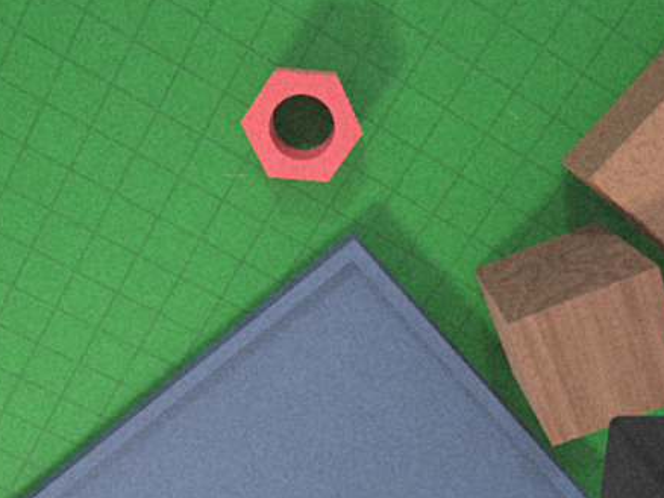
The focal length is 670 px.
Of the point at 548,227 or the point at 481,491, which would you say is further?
the point at 481,491

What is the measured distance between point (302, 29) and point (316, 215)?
0.061 metres

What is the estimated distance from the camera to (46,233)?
23.0 centimetres

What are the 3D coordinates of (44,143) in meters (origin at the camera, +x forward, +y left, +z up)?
(0.220, 0.094, 0.035)

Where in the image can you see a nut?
(293, 158)

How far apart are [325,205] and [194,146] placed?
48mm

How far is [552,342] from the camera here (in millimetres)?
196

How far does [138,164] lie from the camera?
22.3 centimetres

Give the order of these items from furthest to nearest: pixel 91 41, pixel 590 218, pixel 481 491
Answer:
pixel 481 491
pixel 590 218
pixel 91 41

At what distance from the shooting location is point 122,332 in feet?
0.796

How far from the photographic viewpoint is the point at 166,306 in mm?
240

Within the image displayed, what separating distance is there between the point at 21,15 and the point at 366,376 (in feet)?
0.544

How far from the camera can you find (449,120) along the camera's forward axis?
22.0 centimetres

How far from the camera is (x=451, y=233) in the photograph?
0.232 metres

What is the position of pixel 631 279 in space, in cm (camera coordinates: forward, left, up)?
(19.0, -8.5, -0.9)

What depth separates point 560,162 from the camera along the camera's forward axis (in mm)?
225

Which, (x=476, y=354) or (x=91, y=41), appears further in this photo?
(x=476, y=354)

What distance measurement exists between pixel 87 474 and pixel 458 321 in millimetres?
152

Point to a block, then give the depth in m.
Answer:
(585, 330), 0.195 m
